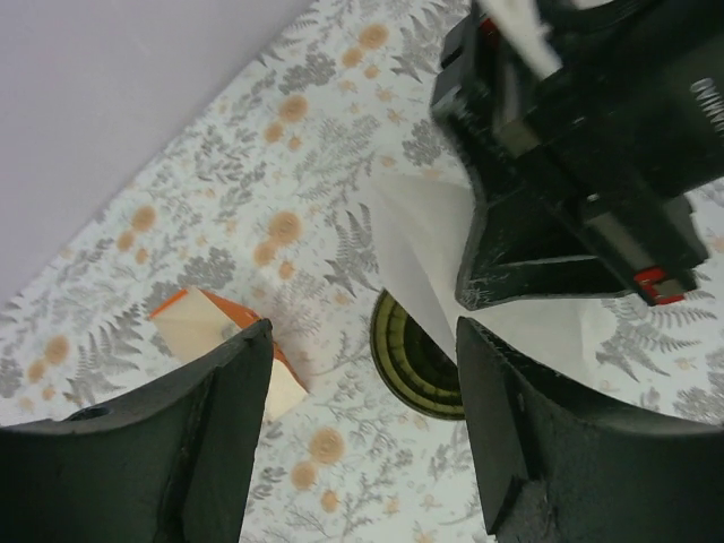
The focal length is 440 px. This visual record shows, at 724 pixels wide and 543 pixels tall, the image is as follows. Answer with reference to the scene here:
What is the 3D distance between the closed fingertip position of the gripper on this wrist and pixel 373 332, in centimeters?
14.0

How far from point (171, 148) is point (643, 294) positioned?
2.135ft

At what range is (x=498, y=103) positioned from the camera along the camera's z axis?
0.362 ft

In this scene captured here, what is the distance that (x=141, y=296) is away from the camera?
59.1cm

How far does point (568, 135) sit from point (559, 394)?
0.06 m

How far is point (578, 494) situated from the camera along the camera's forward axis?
0.06 m

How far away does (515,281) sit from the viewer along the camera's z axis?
18.7 centimetres

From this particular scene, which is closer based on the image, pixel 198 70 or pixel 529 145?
pixel 529 145

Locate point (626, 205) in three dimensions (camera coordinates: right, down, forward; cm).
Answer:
(6.8, -1.8, 11.6)

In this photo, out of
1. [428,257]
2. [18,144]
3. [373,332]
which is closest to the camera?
[428,257]

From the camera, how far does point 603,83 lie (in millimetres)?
107

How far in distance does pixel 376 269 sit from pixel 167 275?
0.28m

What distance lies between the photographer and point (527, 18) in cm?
10.1

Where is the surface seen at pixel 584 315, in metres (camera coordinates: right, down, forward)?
(0.094, 0.018, 0.193)

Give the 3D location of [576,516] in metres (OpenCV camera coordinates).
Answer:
(0.032, 0.037, 0.067)

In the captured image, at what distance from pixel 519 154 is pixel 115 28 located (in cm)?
56.4

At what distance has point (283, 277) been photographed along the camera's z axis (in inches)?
21.49

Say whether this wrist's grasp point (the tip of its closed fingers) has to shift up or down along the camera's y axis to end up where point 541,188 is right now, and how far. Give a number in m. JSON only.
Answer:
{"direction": "up", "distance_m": 0.044}

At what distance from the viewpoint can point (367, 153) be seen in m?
0.56

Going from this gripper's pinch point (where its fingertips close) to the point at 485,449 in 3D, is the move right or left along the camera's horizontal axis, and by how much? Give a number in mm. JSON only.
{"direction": "right", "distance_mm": 32}

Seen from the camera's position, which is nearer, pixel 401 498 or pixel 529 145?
pixel 529 145

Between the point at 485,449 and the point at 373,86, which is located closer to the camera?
the point at 485,449

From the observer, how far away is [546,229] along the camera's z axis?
15.9cm

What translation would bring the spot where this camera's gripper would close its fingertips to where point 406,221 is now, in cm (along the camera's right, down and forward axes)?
(1.9, -4.3, 5.2)

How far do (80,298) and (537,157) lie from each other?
675 mm

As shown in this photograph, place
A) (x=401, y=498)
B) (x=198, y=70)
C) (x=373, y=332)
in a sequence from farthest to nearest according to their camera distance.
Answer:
(x=198, y=70) → (x=401, y=498) → (x=373, y=332)

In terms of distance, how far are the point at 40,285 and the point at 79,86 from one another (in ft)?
0.99
